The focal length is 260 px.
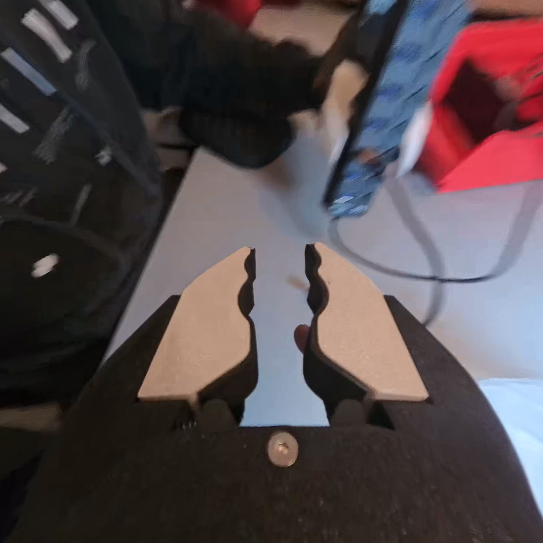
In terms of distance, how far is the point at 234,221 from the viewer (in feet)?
1.124

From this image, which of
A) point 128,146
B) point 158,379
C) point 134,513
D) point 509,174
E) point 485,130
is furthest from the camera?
point 485,130

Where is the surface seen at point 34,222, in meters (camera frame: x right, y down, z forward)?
(-0.197, -0.041, 0.226)

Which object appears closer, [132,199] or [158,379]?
[158,379]

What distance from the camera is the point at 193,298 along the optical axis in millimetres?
94

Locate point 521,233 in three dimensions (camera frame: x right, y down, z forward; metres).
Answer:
(0.329, -0.050, 0.325)

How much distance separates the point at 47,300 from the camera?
244mm

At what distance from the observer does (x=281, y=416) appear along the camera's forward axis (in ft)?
0.806

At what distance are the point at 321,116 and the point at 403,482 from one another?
0.857 feet

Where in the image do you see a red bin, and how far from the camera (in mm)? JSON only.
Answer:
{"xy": [527, 90], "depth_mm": 422}

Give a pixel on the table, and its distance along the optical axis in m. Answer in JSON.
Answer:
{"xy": [241, 207], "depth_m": 0.352}

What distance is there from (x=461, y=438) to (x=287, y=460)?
0.120ft

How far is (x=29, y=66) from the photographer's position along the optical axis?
0.216 meters

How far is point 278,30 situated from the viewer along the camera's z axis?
0.552 metres

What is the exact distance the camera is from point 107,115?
0.932 ft

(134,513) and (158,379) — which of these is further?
(158,379)

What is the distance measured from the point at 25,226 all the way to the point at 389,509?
0.291 meters

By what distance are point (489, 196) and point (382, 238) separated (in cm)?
18.0

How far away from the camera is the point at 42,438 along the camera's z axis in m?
0.285
